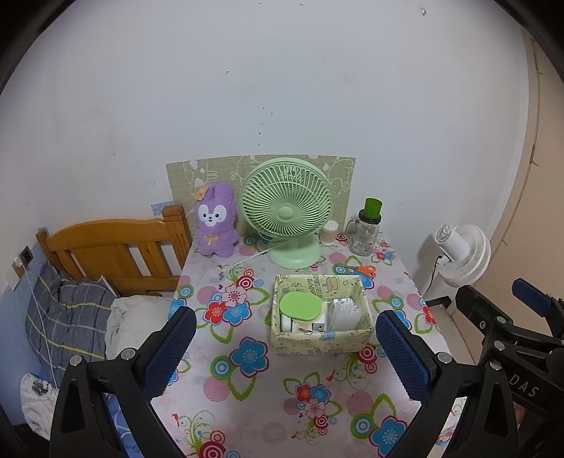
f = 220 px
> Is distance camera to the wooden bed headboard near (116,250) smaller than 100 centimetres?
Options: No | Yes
Yes
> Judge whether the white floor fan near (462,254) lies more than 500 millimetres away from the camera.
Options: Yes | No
Yes
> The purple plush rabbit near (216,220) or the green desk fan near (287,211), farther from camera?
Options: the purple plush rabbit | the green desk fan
the purple plush rabbit
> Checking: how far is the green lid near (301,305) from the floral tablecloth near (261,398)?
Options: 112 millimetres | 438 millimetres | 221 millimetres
221 millimetres
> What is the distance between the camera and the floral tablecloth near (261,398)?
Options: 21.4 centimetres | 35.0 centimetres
35.0 centimetres
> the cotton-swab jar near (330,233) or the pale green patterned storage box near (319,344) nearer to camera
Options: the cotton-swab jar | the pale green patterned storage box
the pale green patterned storage box
